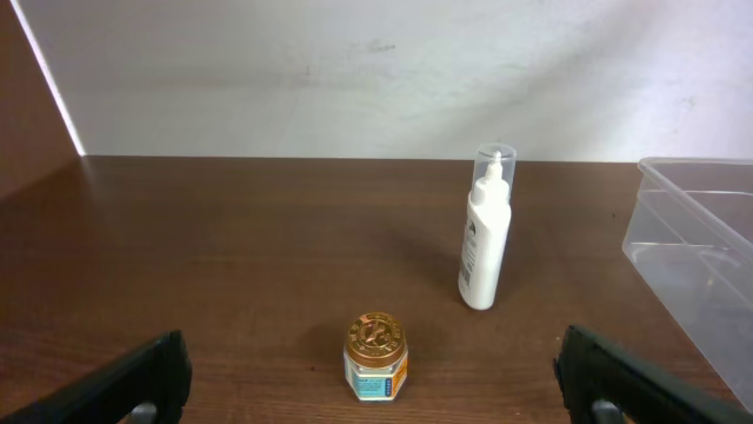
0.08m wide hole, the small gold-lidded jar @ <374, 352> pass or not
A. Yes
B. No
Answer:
A.
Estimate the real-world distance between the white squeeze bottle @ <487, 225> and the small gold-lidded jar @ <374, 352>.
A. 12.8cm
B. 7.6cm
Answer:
A.
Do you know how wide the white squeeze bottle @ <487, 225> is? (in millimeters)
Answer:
32mm
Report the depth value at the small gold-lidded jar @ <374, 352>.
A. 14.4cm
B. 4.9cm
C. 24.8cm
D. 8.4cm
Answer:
C.
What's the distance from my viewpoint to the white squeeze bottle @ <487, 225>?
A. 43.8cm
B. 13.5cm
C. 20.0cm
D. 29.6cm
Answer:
D.
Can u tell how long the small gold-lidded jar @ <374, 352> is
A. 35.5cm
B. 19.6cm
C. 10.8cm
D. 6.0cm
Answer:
D.
